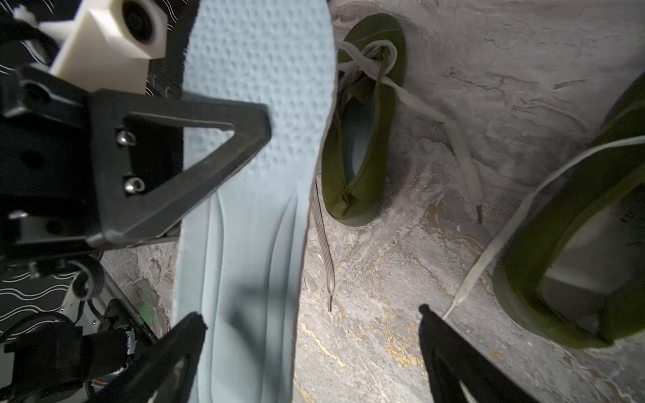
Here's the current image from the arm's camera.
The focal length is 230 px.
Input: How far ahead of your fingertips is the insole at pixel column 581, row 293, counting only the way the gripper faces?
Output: 69 mm
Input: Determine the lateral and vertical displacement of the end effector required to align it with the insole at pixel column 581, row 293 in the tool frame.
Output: Right: 214 mm, then down: 56 mm
